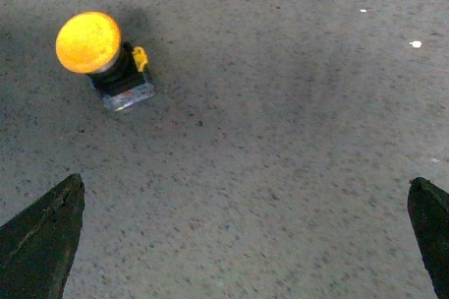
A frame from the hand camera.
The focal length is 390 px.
1. Am I, at my fingertips, closer than 70 mm to the yellow button at [88, 40]? Yes or no?
no
